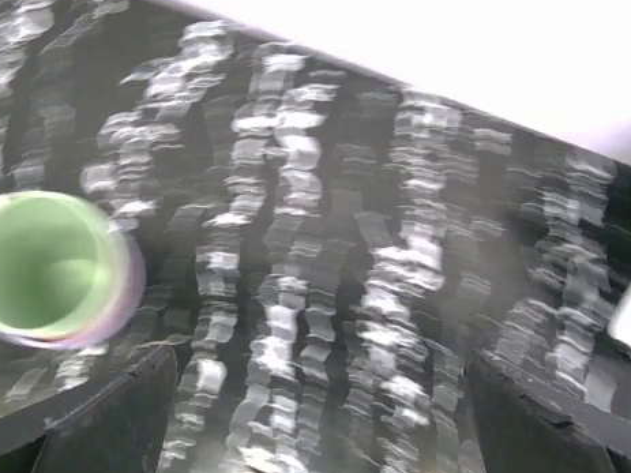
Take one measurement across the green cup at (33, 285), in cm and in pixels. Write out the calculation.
Physical size ≈ 7.8 cm
Opposite edges: (28, 337), (42, 193)
Size in the image = √((42 − 28)² + (337 − 193)²) = 145 px
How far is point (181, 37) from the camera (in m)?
0.507
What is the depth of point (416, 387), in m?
0.512
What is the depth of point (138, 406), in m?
0.118
